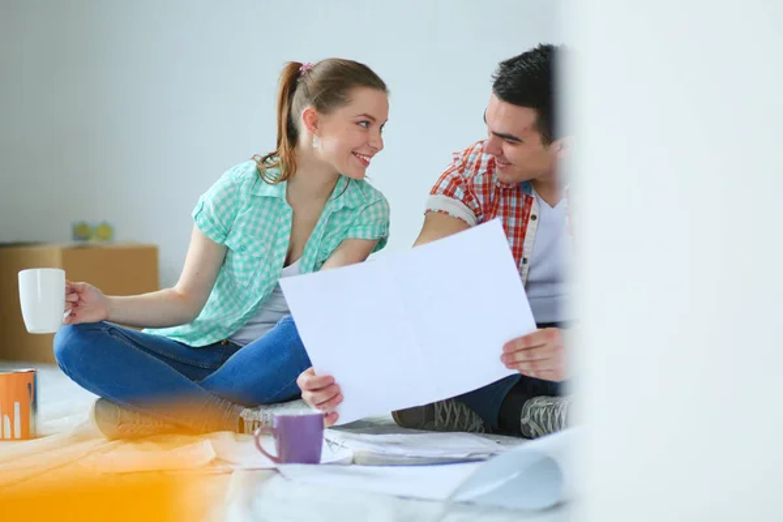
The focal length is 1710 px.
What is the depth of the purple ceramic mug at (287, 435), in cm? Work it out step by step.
Opposite edges: (253, 437), (323, 437)
Actual span ~ 11.0 cm
Span in pixels = 323 - 253 = 70 px
Distance from the camera = focal length * actual span / span in pixels = 1710 * 11.0 / 70 = 268.7 cm
